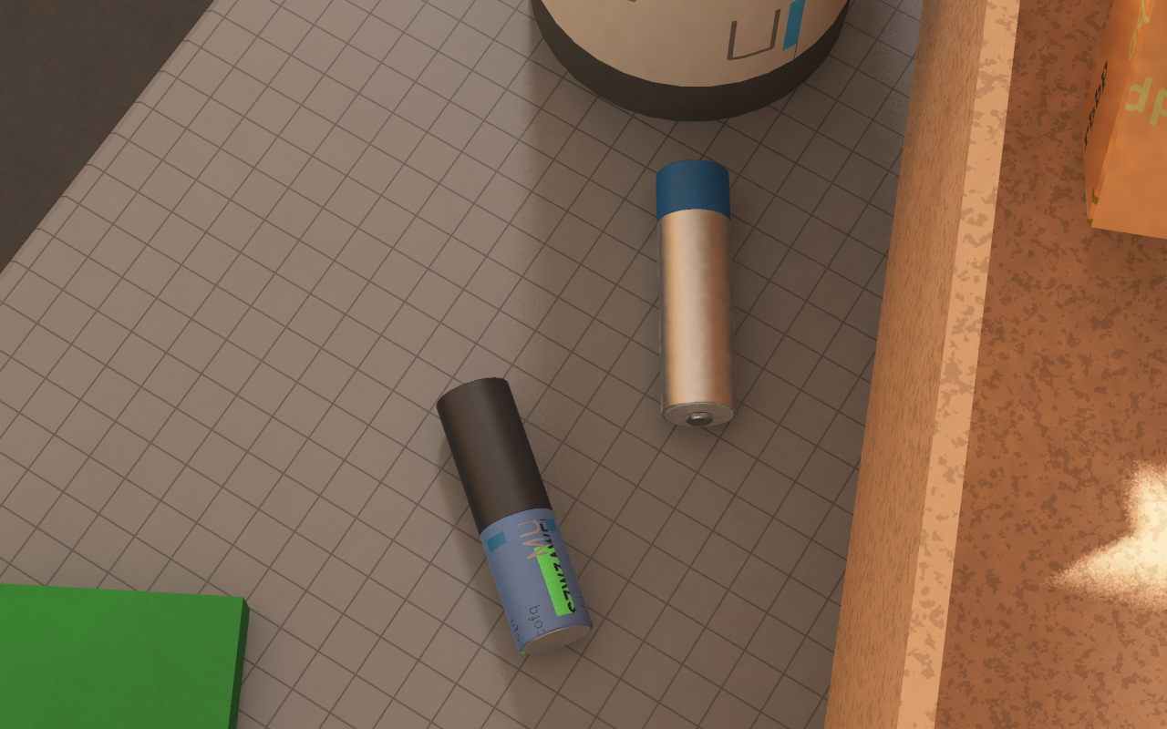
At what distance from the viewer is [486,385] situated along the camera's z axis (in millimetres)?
407

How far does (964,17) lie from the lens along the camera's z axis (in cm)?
34.8

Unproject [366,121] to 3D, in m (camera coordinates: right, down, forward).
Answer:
(-0.043, -0.049, 0.442)

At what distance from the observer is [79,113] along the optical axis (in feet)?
4.46

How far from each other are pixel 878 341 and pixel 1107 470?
0.05m

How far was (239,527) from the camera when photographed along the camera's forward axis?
1.349 ft

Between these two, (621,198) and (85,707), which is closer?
(85,707)

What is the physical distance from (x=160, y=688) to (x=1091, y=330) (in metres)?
0.19

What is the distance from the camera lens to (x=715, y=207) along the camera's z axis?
421 mm

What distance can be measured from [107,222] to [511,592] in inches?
4.46

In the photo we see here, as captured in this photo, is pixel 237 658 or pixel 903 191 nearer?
pixel 237 658

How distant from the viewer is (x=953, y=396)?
0.961 feet

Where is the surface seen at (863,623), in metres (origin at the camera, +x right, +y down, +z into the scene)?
(0.045, 0.041, 0.351)

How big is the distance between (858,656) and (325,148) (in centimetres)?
15.8

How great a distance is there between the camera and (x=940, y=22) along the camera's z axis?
0.40 m

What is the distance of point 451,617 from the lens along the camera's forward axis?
40.5 cm
